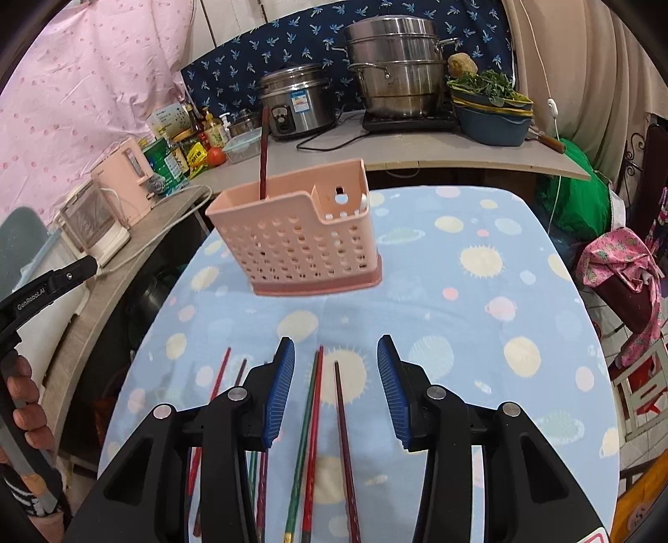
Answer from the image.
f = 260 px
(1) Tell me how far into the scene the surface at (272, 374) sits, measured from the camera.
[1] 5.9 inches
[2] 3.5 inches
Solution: 2
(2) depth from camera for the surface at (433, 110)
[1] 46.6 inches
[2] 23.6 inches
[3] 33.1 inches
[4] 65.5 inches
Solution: 2
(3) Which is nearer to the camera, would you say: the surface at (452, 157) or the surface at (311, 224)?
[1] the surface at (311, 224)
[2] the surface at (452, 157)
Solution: 1
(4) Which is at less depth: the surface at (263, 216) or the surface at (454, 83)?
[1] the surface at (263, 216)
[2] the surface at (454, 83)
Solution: 1
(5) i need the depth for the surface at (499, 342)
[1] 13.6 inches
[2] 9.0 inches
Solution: 2
